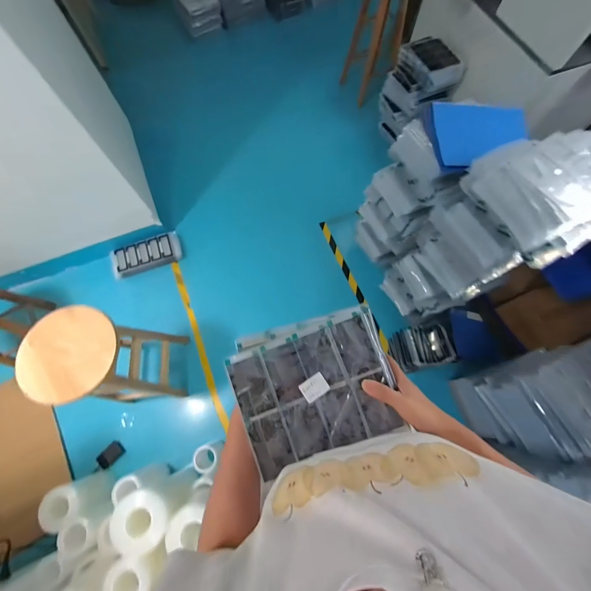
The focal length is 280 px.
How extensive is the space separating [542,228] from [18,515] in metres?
2.41

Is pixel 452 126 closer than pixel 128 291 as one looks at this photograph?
Yes

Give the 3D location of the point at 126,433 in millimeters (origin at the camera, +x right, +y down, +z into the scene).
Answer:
(-819, 670, 1355)

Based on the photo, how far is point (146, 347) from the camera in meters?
1.49

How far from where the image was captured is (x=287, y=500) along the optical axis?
0.27 meters

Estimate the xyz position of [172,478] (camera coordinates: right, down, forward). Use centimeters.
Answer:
(-51.6, 76.6, 117.1)

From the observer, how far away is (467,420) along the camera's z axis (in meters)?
1.25

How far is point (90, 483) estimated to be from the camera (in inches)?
43.16

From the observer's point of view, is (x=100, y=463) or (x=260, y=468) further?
(x=100, y=463)

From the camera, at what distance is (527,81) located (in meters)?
1.22

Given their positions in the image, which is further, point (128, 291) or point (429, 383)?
point (128, 291)

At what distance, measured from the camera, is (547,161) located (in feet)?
2.13

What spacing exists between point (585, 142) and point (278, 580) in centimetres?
102.1

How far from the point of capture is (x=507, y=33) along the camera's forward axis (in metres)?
1.20

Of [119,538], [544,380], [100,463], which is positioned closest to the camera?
[544,380]

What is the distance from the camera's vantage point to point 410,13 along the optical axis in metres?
1.69

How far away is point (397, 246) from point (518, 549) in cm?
129.9

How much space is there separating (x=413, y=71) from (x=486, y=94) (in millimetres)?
389

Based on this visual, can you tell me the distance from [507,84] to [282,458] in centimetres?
180.6

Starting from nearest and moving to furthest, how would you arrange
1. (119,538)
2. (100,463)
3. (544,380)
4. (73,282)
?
(544,380), (119,538), (100,463), (73,282)

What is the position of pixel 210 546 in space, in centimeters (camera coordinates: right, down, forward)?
(-11.5, 33.8, 37.7)

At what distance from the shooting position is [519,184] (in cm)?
64.5

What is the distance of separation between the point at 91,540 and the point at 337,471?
1266 millimetres
